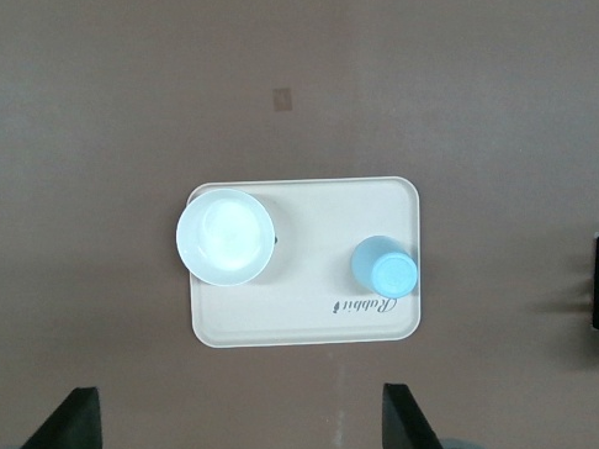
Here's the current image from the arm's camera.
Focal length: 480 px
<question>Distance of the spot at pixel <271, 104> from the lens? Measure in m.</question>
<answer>0.619 m</answer>
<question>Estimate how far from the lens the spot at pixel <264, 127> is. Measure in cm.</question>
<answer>62.1 cm</answer>
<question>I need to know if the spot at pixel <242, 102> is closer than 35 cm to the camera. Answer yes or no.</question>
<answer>No</answer>
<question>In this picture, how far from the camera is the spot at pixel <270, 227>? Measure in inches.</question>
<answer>22.9 in</answer>
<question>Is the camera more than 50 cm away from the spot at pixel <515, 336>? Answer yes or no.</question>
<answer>Yes</answer>
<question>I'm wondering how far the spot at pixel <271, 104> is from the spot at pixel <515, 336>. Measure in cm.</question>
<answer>45.9 cm</answer>
